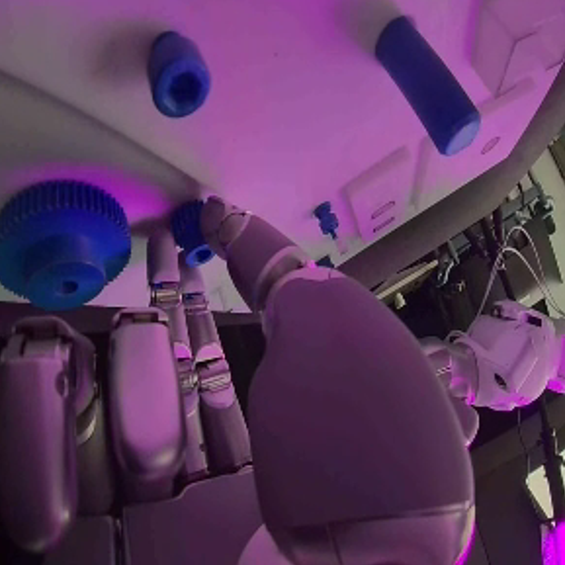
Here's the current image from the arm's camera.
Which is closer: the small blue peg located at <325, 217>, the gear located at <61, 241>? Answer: The gear
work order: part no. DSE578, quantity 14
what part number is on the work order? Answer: DSE578
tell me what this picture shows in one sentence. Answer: a robot hand pinches a small blue part over a pale surface with other blue parts on it, including a gear and a cylinder, all under purplish light.
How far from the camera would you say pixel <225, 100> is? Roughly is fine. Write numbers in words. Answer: Eight centimetres
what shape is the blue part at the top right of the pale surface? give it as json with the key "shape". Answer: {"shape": "cylinder"}
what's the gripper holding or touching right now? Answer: a small blue toothed part
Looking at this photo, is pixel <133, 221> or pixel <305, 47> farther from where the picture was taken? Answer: Pixel <133, 221>
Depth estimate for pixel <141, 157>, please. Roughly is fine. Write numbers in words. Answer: Eight centimetres
